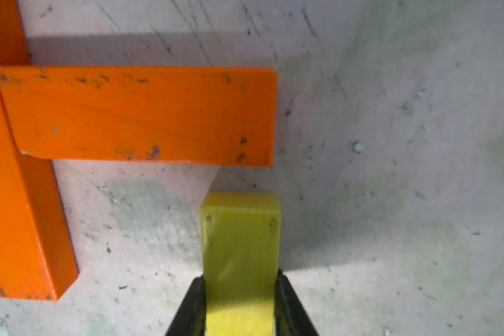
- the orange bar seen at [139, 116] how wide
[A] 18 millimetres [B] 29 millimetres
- B
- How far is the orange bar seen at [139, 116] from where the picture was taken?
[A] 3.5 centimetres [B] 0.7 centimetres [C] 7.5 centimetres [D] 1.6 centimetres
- C
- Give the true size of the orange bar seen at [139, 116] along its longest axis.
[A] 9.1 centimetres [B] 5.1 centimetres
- A
